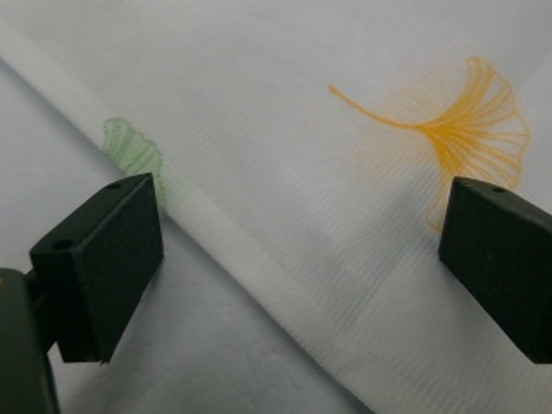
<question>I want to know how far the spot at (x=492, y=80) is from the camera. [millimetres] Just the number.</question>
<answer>151</answer>
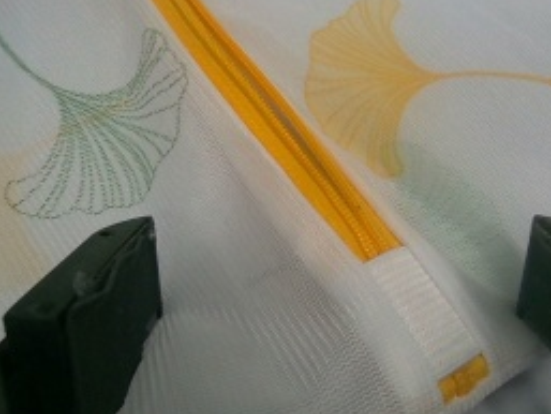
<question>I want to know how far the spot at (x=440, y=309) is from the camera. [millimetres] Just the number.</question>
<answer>79</answer>
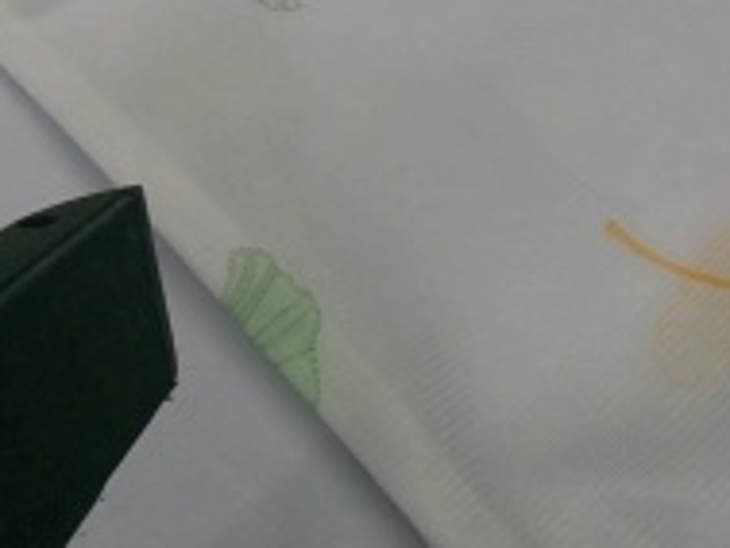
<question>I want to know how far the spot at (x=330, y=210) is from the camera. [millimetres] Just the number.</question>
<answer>158</answer>
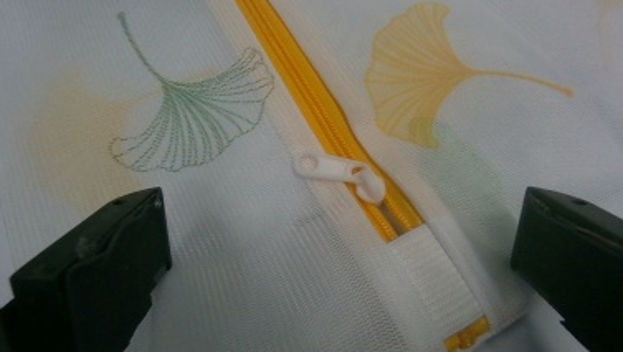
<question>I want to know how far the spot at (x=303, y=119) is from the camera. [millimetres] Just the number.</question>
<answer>109</answer>
